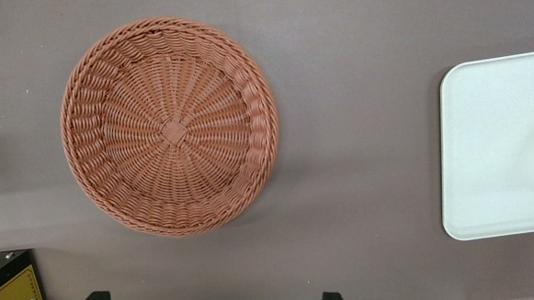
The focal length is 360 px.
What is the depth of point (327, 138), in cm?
52.8
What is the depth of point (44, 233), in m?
0.581
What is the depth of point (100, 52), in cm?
46.0
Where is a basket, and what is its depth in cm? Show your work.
Location: (171, 119)
Edges: (170, 18), (170, 236)
Size in pixels = 236 - 18 = 218 px
Real size ≈ 29.1 cm
Distance from the camera = focal length · real size / size in pixels = 360 · 29.1 / 218 = 48.1 cm
